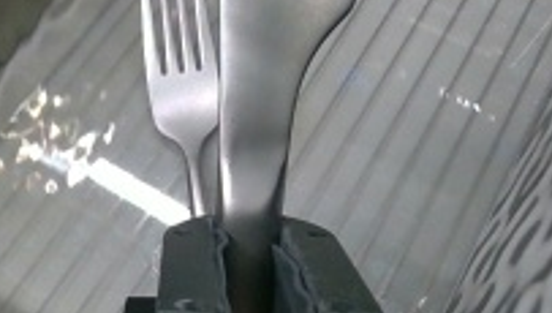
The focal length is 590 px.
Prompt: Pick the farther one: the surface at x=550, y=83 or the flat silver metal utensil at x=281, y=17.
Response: The surface at x=550, y=83.

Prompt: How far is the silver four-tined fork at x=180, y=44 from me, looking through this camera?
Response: Approximately 20.0 centimetres.

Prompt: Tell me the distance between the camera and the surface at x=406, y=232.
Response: Approximately 18.3 centimetres.

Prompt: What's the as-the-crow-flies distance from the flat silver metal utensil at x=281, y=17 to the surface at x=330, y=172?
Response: Approximately 10.4 centimetres.

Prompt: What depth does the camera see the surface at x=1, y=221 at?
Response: Approximately 17.1 centimetres.

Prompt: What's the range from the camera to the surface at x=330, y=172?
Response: Approximately 19.0 centimetres.

